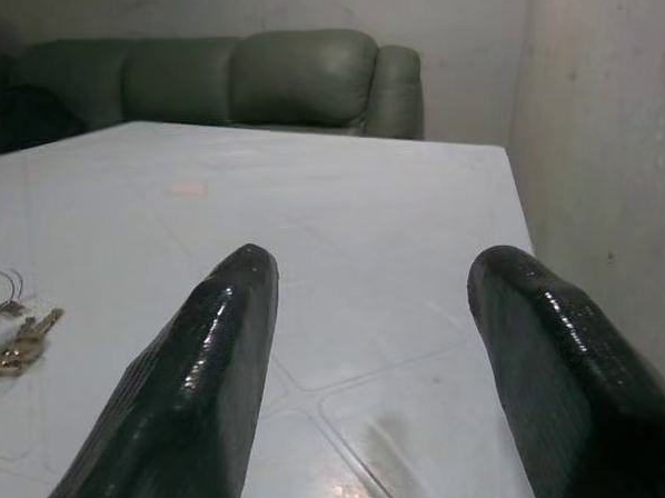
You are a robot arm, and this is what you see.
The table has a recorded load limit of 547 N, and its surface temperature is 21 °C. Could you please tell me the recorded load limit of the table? The table's recorded load limit is 547 N.
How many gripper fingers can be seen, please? Two gripper fingers
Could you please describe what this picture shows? Two dark, glossy gripper fingers reach over a pale tabletop with some keys at its left edge, and a green padded sofa stands against a wall behind it.
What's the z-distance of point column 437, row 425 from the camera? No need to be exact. Roughly 0.21 m
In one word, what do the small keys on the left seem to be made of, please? Metal
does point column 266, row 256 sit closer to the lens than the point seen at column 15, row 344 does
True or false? True
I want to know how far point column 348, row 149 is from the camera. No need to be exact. Roughly 0.84 m
